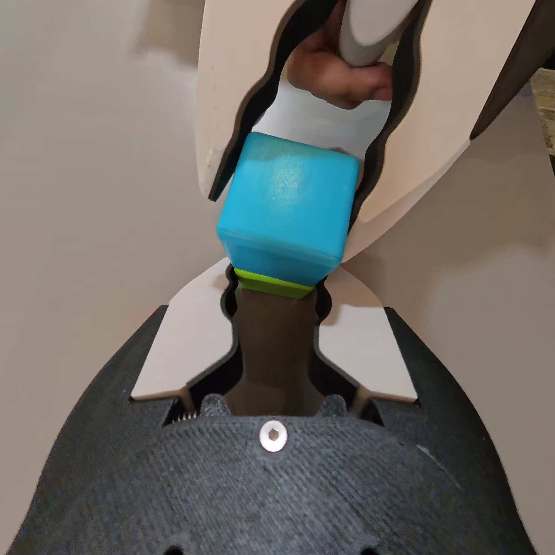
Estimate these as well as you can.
Euclidean distance the green cube at 275,285 to the point at 90,82: 22.3 cm
camera-to-green cube at 275,285 distance: 11.8 cm
depth at the point at 469,316: 16.0 cm
the point at 469,316 to the blue cube at 285,204 straight line: 16.2 cm
